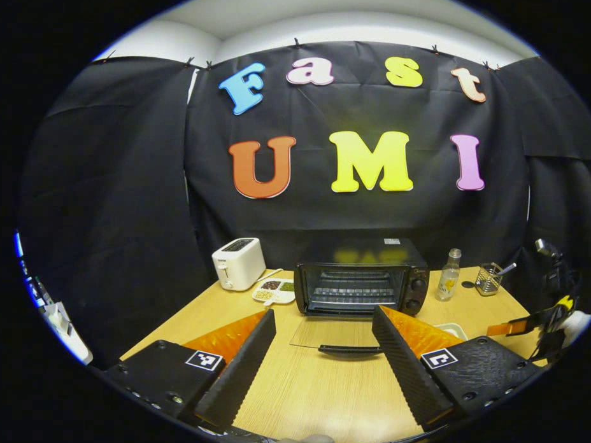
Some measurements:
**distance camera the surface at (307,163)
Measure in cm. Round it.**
77 centimeters

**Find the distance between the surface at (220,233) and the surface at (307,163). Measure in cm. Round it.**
52 centimeters

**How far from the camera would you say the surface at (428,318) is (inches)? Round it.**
15 inches

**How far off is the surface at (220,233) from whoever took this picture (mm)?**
905 millimeters

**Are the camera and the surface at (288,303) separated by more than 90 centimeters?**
no

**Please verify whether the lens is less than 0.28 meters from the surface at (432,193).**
no

